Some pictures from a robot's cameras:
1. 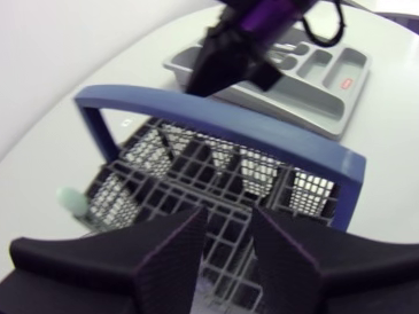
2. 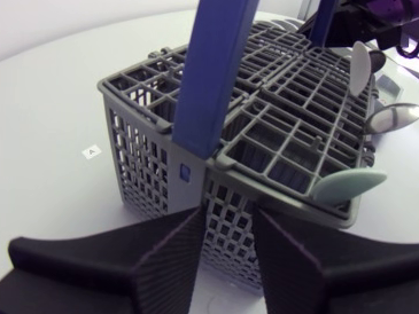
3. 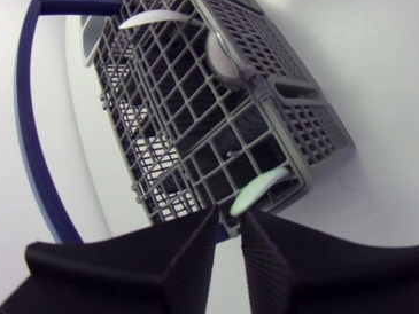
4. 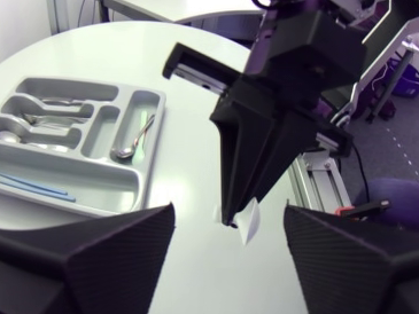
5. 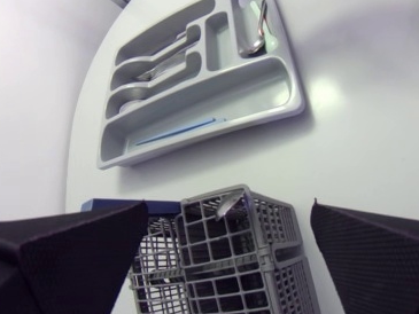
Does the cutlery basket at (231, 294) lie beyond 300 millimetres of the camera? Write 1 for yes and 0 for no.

0

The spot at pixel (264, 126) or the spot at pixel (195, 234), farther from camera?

spot at pixel (264, 126)

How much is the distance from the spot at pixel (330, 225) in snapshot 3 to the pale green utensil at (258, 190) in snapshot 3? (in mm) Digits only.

148

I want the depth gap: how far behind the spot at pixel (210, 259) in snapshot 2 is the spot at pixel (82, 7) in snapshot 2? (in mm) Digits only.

310

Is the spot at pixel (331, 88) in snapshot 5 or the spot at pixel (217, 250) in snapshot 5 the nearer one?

spot at pixel (217, 250) in snapshot 5

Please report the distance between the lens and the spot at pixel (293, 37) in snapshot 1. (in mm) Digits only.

547

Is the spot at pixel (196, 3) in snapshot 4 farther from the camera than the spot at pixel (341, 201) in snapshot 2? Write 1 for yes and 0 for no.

1

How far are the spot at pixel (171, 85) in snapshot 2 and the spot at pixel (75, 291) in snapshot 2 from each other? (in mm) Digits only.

131

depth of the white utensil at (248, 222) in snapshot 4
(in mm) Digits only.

175

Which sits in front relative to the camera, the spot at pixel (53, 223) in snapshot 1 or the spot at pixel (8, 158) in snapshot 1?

spot at pixel (53, 223) in snapshot 1

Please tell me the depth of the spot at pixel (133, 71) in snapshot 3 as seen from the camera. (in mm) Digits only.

194

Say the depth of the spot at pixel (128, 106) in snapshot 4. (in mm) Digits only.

478

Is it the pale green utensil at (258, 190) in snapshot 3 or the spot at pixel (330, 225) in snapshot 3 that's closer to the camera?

pale green utensil at (258, 190) in snapshot 3

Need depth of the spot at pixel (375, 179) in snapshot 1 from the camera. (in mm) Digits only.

316

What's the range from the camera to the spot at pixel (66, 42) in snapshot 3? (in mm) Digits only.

691

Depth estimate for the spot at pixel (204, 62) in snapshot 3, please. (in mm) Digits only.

149

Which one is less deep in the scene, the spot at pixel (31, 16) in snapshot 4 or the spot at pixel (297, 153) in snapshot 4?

spot at pixel (297, 153) in snapshot 4

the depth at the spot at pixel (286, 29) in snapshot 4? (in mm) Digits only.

147

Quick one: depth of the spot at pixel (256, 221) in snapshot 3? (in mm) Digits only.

84

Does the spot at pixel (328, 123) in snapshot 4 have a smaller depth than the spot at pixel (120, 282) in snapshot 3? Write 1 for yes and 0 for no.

0

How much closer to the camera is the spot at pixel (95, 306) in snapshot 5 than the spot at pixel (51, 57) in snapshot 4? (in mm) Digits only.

554

